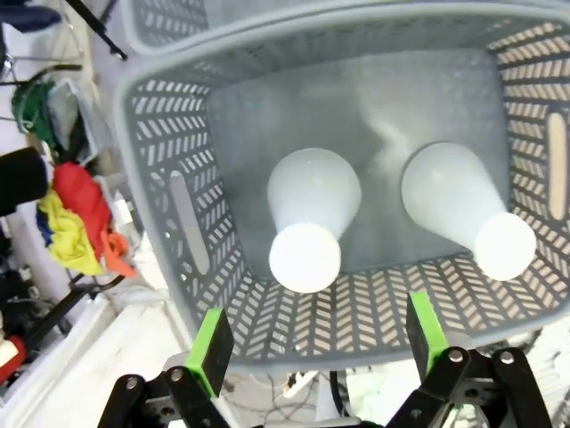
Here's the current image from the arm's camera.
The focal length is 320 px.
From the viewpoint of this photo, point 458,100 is 0.251 m away.
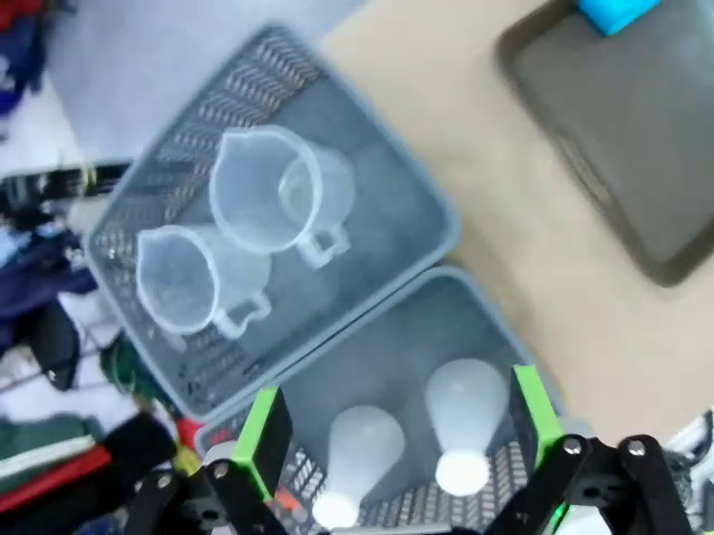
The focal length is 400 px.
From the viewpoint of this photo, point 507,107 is 0.346 m away.
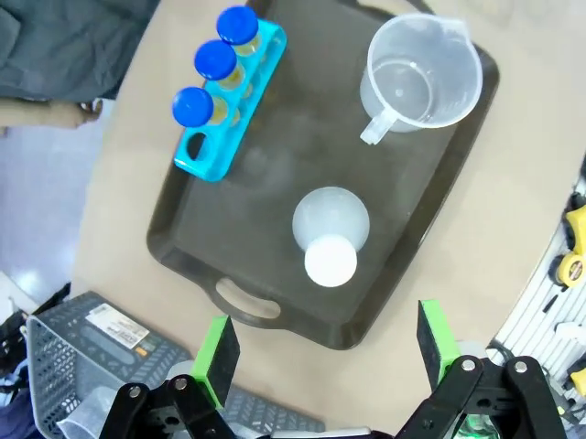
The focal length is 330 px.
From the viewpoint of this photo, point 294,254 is 0.388 m away.
